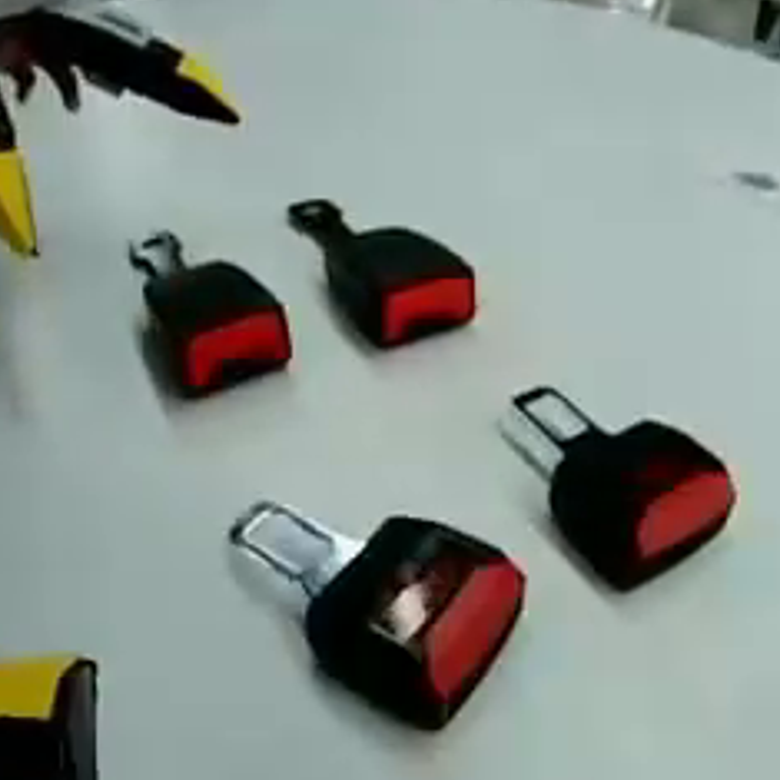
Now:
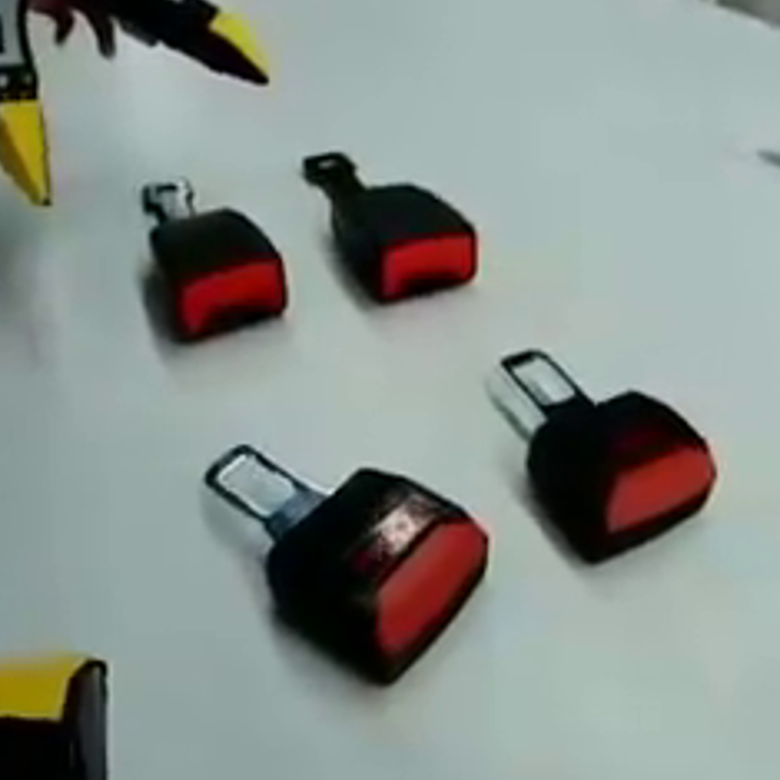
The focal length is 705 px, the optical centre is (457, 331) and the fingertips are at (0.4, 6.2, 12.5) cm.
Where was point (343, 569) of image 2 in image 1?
[387, 619]
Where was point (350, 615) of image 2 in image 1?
[399, 664]
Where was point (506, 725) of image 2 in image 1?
[545, 762]
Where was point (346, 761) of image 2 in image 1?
out of view
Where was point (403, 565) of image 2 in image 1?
[447, 610]
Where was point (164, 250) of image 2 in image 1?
[159, 305]
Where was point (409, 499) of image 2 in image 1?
[445, 543]
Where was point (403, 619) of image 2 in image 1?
[451, 663]
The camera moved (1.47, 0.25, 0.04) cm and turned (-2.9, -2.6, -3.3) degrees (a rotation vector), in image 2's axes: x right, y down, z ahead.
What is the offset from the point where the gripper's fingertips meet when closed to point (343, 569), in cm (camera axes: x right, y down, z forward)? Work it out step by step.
Match in image 1: (387, 619)
Lens distortion: large, but it mostly cancels out here
Without the rotation = (387, 619) rotated by (2.9, 2.6, 3.3) degrees = (405, 574)
Parallax in x = 405 − 343 = 62 px
Pixels from centre = 405 − 457 = -52 px
Depth = (focal length × move right − pixels from centre × move ahead) ÷ parallax = (705 × 1.47 − (-52) × 0.04) ÷ 62 = (1036.35 − (-2.08)) ÷ 62 = 1038.43 ÷ 62 = 16.7 cm
Right of the camera ≈ -2.8 cm
Down from the camera ≈ 6.0 cm
From the fingertips = (right, down, depth) − fingertips = (-2.8, 6.0, 16.7) − (0.4, 6.2, 12.5) = (-3.2, -0.2, 4.2) cm
Between the fingers? no
